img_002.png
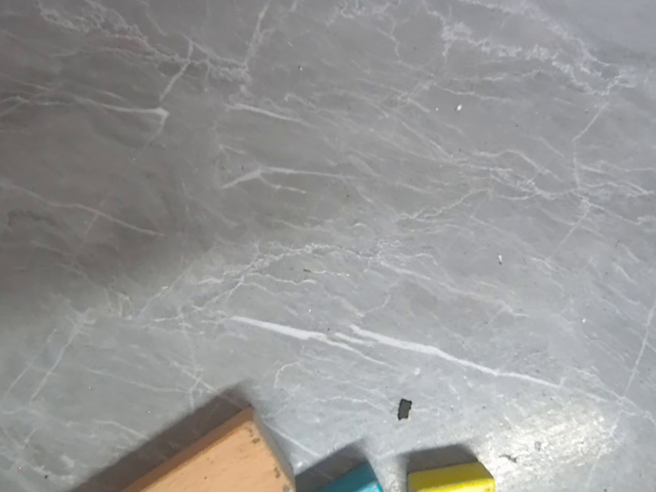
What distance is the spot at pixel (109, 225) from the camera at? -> Its depth is about 182 mm.
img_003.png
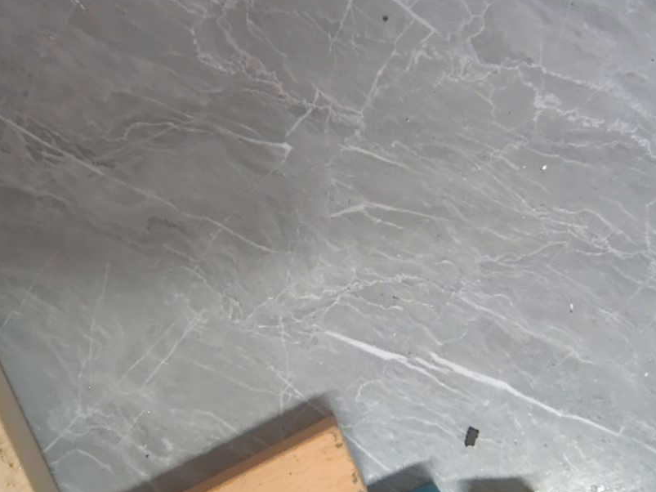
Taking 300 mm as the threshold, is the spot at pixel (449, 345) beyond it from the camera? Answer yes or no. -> no
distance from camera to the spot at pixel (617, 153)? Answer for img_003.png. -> That's 213 mm.
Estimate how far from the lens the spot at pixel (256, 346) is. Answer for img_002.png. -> Its depth is about 188 mm.
